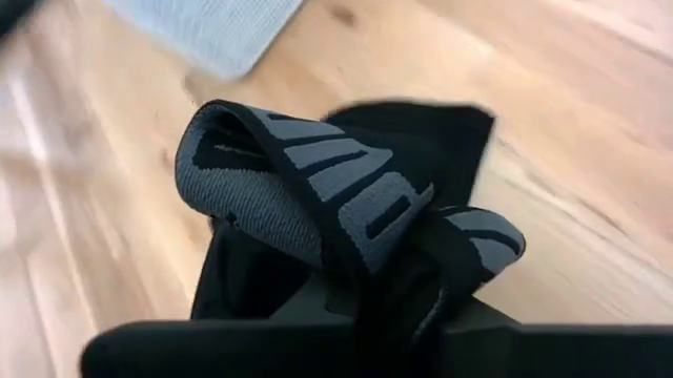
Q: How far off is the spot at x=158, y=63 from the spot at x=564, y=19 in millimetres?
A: approx. 339 millimeters
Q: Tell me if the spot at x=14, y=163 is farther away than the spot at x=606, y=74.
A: yes
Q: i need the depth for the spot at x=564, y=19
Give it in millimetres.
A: approx. 205 millimeters
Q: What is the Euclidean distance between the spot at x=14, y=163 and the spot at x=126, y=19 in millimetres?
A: approx. 204 millimeters
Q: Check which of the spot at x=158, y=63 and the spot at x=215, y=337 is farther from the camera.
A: the spot at x=158, y=63
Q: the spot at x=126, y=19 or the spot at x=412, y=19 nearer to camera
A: the spot at x=412, y=19
